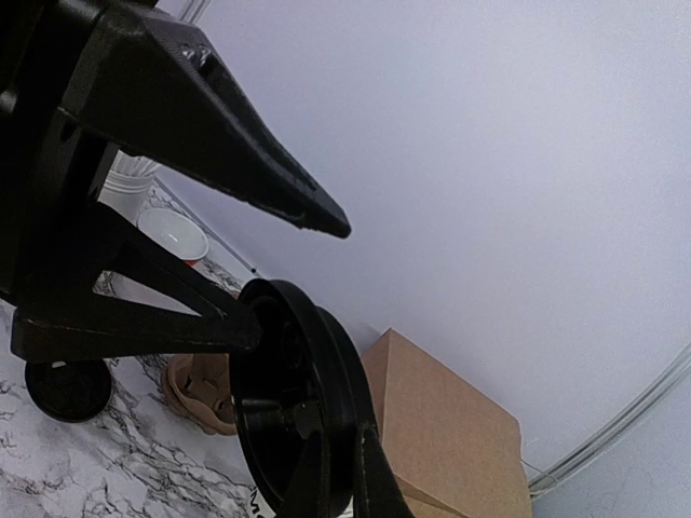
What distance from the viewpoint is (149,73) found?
2.05 inches

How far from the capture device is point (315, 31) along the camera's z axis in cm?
58.0

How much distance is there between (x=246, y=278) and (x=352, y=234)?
0.202 meters

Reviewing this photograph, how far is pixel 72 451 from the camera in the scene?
24.5cm

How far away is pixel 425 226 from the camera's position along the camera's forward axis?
0.598 metres

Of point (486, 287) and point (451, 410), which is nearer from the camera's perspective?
point (451, 410)

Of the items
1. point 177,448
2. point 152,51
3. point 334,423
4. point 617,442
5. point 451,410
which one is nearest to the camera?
point 152,51

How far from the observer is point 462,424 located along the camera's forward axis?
471 mm

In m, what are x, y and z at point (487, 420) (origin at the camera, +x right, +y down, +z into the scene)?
(0.238, 0.259, 0.516)

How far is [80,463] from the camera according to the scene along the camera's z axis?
241 mm

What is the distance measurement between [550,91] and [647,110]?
18.5cm

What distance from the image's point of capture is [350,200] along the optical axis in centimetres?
62.7

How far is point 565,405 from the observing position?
58.1 cm

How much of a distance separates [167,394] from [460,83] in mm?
587

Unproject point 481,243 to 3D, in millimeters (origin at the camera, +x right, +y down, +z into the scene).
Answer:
(235, -21, 576)

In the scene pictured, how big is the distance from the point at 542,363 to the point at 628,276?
219 mm

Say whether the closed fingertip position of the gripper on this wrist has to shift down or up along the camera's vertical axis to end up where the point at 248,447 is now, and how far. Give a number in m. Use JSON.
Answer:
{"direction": "down", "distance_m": 0.030}

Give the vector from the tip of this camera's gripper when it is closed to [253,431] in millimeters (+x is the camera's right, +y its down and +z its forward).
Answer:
(-37, 24, 52)

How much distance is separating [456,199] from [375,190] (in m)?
0.134

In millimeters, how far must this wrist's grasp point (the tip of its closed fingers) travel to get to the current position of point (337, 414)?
13

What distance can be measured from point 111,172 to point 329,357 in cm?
37.6

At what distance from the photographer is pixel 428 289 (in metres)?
0.618

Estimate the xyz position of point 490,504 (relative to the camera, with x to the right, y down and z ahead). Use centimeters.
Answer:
(19.5, 31.4, 37.1)

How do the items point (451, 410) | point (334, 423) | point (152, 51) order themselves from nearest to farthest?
point (152, 51) → point (334, 423) → point (451, 410)

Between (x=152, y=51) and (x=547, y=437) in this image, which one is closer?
(x=152, y=51)

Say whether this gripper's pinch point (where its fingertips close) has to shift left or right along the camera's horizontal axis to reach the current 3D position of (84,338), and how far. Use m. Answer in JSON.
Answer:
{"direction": "left", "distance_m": 0.067}

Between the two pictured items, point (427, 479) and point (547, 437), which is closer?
point (427, 479)
